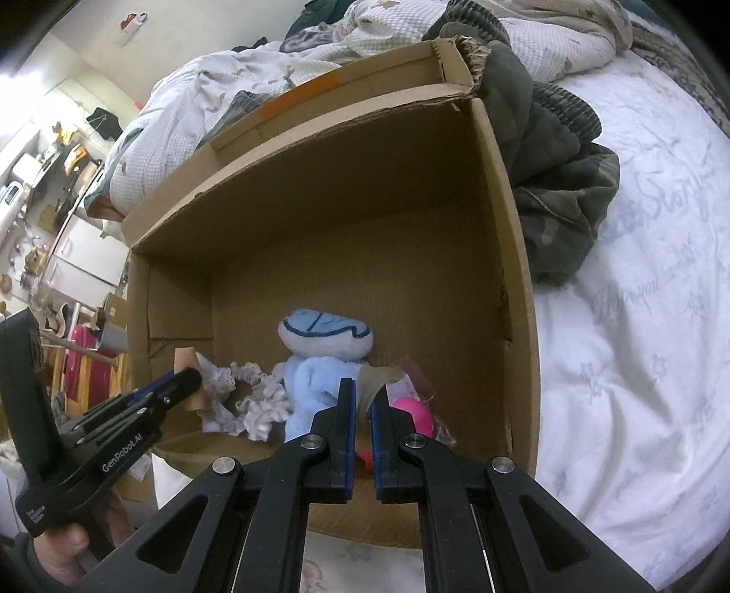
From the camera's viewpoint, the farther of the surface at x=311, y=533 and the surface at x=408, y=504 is the surface at x=311, y=533.
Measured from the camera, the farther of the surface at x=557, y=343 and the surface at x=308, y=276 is the surface at x=308, y=276.
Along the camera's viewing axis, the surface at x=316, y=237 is 22.5 centimeters out.
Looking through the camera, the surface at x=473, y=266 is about 17.4 centimeters away.
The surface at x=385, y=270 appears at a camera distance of 19.9 centimeters.
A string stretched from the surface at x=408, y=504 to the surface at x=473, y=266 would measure 14.9 centimeters.
